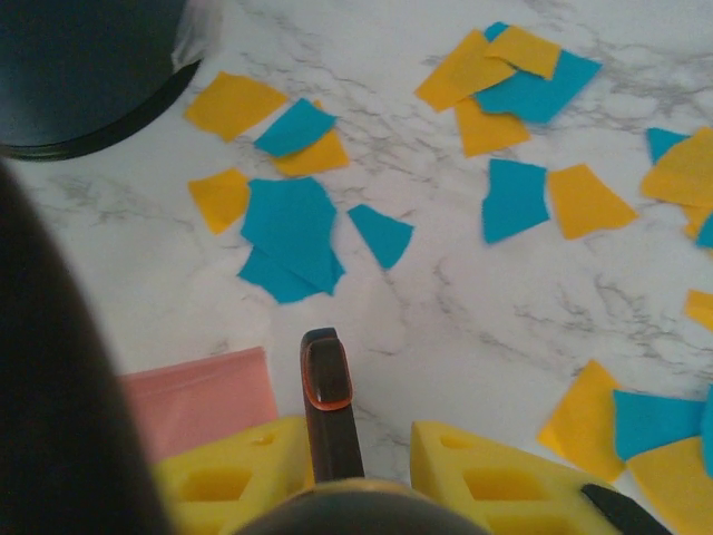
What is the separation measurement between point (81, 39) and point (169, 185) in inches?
4.13

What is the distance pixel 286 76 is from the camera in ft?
1.180

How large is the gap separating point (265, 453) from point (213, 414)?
21.5 centimetres

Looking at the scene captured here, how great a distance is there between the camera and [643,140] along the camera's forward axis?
1.025ft

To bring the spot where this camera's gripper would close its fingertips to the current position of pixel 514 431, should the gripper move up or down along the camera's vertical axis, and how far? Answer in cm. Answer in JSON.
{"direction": "down", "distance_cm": 5.7}

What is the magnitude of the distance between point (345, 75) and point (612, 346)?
278 millimetres

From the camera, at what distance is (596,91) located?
1.084 feet

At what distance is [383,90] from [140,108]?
192 mm

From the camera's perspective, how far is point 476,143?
1.057 ft

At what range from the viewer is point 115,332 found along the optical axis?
0.292 meters

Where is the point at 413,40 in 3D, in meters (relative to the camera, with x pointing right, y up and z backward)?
(0.048, 0.192, -0.363)

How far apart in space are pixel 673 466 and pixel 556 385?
71mm

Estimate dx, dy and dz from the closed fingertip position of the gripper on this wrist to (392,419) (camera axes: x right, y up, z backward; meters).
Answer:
(0.021, -0.052, -0.166)

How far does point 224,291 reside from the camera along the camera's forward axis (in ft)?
0.972

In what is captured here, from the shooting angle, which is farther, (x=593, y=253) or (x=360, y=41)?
(x=360, y=41)

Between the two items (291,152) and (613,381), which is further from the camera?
(291,152)

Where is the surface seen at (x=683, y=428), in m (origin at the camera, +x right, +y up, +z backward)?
(0.184, -0.088, -0.244)

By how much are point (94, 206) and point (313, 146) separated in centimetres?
17.2

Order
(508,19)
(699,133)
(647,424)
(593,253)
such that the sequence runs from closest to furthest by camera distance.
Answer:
(647,424)
(593,253)
(699,133)
(508,19)

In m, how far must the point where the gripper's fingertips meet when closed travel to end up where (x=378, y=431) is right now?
0.175

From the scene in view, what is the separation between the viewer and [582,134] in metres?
0.318

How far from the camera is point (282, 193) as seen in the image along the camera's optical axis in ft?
1.037

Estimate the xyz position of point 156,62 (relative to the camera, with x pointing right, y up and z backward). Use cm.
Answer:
(-15.3, 16.0, -33.3)

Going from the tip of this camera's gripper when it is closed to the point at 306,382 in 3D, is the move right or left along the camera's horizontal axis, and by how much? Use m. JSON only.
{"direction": "left", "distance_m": 0.018}

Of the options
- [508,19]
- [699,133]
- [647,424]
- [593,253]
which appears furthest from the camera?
[508,19]

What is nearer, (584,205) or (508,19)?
(584,205)

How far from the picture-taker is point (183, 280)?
0.301 m
